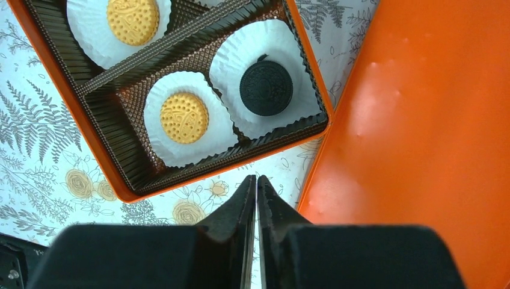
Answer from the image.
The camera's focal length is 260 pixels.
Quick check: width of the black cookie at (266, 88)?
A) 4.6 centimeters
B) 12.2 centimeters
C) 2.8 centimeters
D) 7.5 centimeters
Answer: A) 4.6 centimeters
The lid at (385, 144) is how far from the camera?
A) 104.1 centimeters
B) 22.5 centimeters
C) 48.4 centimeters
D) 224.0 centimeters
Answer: B) 22.5 centimeters
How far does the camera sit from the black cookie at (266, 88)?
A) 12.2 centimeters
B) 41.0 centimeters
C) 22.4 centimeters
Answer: C) 22.4 centimeters
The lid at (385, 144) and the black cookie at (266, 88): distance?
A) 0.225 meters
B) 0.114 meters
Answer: B) 0.114 meters
